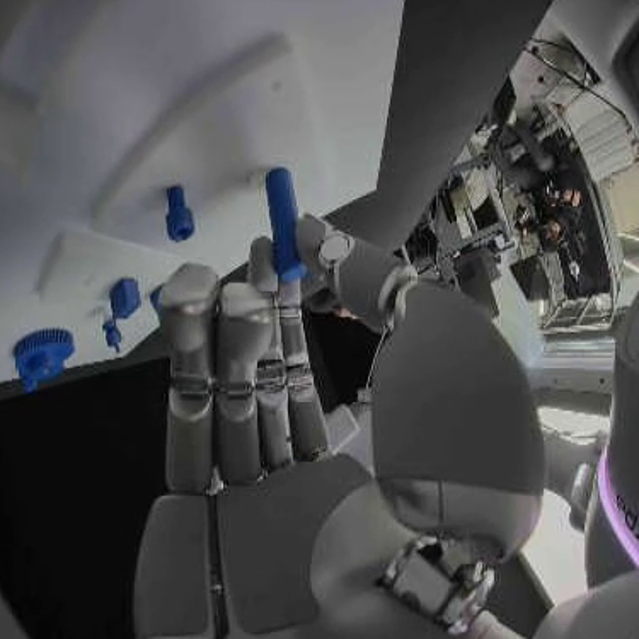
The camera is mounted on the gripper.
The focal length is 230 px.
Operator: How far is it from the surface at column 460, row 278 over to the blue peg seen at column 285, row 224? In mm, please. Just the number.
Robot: 1361
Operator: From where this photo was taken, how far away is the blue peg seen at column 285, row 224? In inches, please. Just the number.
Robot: 4.6
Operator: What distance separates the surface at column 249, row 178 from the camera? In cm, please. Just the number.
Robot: 12.1
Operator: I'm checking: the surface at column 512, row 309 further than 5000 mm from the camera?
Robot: No.
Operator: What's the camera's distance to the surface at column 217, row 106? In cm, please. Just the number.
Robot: 7.0
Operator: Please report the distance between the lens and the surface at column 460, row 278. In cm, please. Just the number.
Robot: 117.3
